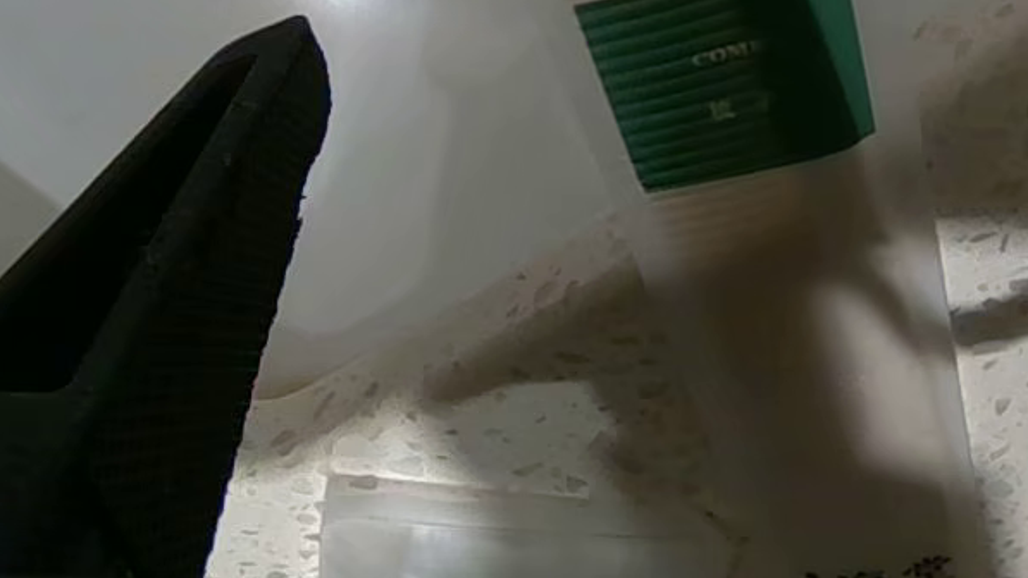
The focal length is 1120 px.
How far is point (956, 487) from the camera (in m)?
0.180
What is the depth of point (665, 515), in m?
0.181
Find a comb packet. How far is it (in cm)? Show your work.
Location: (729, 76)
Edges: (565, 94), (905, 36)
Size in pixels = √((905 − 565)² + (94 − 36)²) = 345 px
Real size ≈ 3.9 cm
Depth = focal length × real size / size in pixels = 1120 × 3.9 / 345 = 12.7 cm
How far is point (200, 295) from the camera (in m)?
0.095
